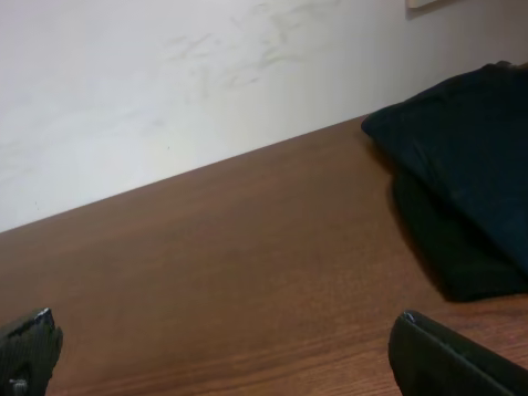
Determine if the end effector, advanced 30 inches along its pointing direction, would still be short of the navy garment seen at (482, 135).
no
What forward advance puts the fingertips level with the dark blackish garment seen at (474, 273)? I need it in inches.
5.8 inches
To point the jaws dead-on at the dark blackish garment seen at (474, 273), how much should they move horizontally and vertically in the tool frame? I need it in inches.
right 7.4 inches, down 3.7 inches
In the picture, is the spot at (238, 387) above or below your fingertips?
below
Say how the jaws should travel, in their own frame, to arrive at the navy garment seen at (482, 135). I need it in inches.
right 11.1 inches, down 1.2 inches, forward 12.4 inches
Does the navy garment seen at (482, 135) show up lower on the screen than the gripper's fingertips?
no
